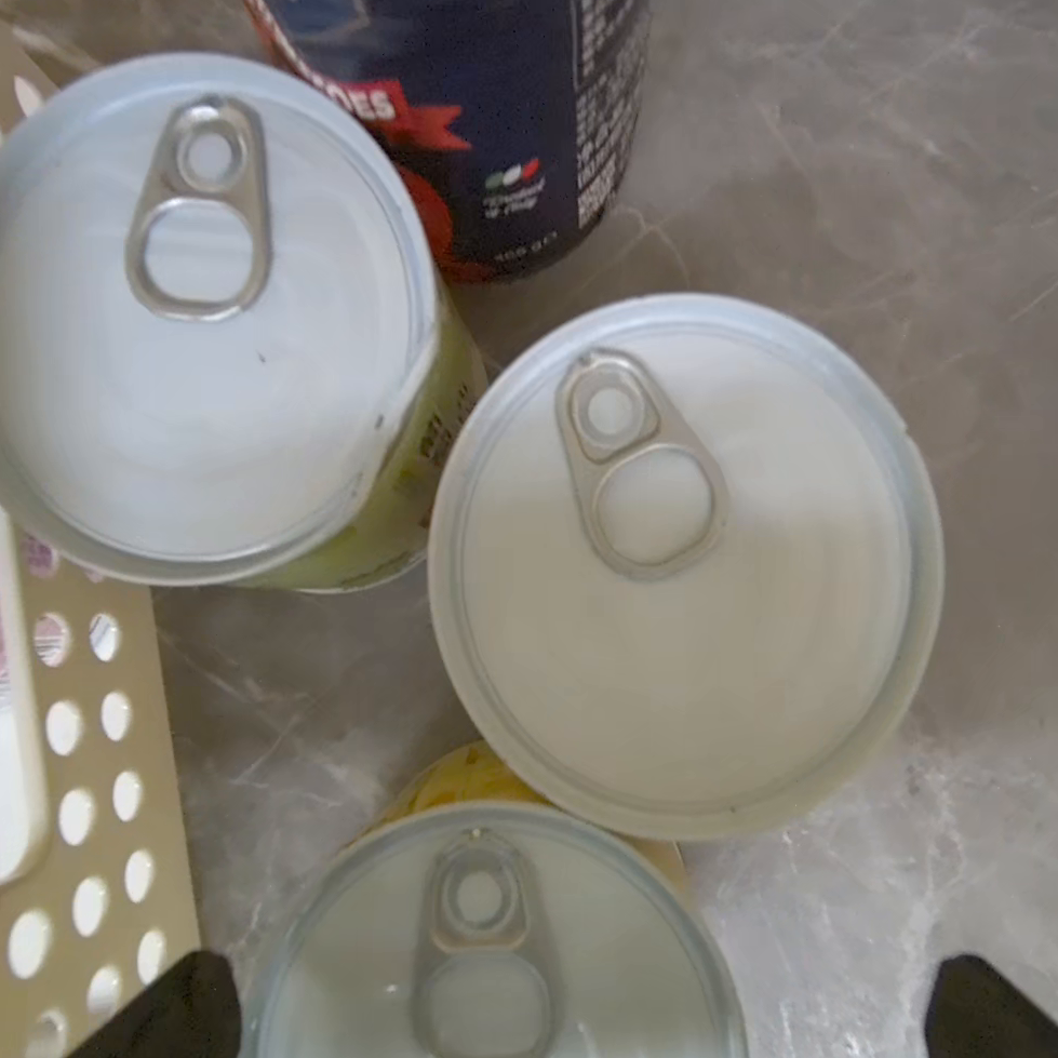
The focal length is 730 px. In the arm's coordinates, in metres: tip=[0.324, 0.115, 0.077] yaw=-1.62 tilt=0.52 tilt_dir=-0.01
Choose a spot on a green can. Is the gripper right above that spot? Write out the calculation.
Green can: at (193, 318)
Spot straight below the gripper: (575, 954)
Error right in the image ≈ -0.058 m
Error up in the image ≈ 0.087 m
Image right, in the arm's axes = (cos(yaw), sin(yaw)) = (cos(-1.62), sin(-1.62)) = (-0.049, -0.999)
Image up, in the arm's axes = (-sin(yaw), cos(yaw)) = (0.999, -0.049)
Move = error right * image right + error up * image up = -0.058 * (-0.049, -0.999) + 0.087 * (0.999, -0.049) = (0.090, 0.054) m
Goal = tip + move = (0.324, 0.115) + (0.090, 0.054) = (0.414, 0.169) m
Length of the move = sqrt(0.090^2 + 0.054^2) = 0.105 m
Lined up (within 0.02 m)? 0.105 >= 0.02, so no
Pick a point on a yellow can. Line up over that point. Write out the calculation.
Yellow can: at (484, 1048)
Spot straight below the gripper: (575, 954)
Error right in the image ≈ -0.013 m
Error up in the image ≈ -0.013 m
Image right, in the arm's axes = (cos(yaw), sin(yaw)) = (cos(-1.62), sin(-1.62)) = (-0.049, -0.999)
Image up, in the arm's axes = (-sin(yaw), cos(yaw)) = (0.999, -0.049)
Move = error right * image right + error up * image up = -0.013 * (-0.049, -0.999) + (-0.013) * (0.999, -0.049) = (-0.012, 0.014) m
Goal = tip + move = (0.324, 0.115) + (-0.012, 0.014) = (0.312, 0.129) m
Length of the move = sqrt((-0.012)^2 + 0.014^2) = 0.018 m
Lined up to begin with (within 0.02 m)? 0.018 < 0.02, so yes
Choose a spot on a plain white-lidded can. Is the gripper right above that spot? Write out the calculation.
Plain white-lidded can: at (684, 565)
Spot straight below the gripper: (575, 954)
Error right in the image ≈ 0.015 m
Error up in the image ≈ 0.054 m
Image right, in the arm's axes = (cos(yaw), sin(yaw)) = (cos(-1.62), sin(-1.62)) = (-0.049, -0.999)
Image up, in the arm's axes = (-sin(yaw), cos(yaw)) = (0.999, -0.049)
Move = error right * image right + error up * image up = 0.015 * (-0.049, -0.999) + 0.054 * (0.999, -0.049) = (0.053, -0.018) m
Goal = tip + move = (0.324, 0.115) + (0.053, -0.018) = (0.377, 0.097) m
Length of the move = sqrt(0.053^2 + (-0.018)^2) = 0.056 m
Lined up (within 0.02 m)? 0.056 >= 0.02, so no
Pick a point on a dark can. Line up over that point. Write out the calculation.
Dark can: at (496, 94)
Spot straight below the gripper: (575, 954)
Error right in the image ≈ -0.013 m
Error up in the image ≈ 0.119 m
Image right, in the arm's axes = (cos(yaw), sin(yaw)) = (cos(-1.62), sin(-1.62)) = (-0.049, -0.999)
Image up, in the arm's axes = (-sin(yaw), cos(yaw)) = (0.999, -0.049)
Move = error right * image right + error up * image up = -0.013 * (-0.049, -0.999) + 0.119 * (0.999, -0.049) = (0.120, 0.007) m
Goal = tip + move = (0.324, 0.115) + (0.120, 0.007) = (0.444, 0.122) m
Length of the move = sqrt(0.120^2 + 0.007^2) = 0.120 m
Lined up to begin with (within 0.02 m)? 0.120 >= 0.02, so no
